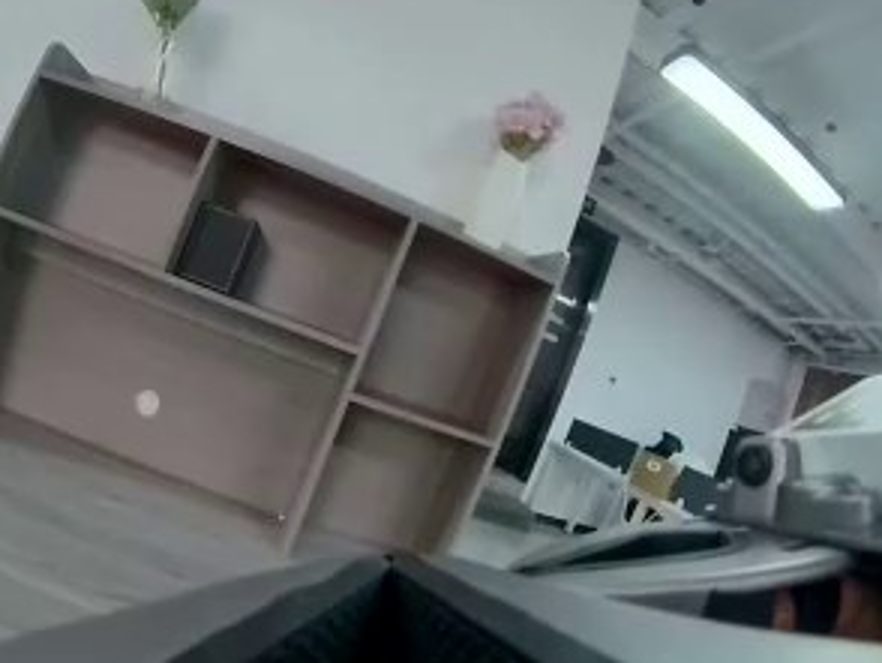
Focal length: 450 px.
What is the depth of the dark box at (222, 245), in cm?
46.7
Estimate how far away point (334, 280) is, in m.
0.53
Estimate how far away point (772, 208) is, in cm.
190.1
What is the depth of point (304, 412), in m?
0.54
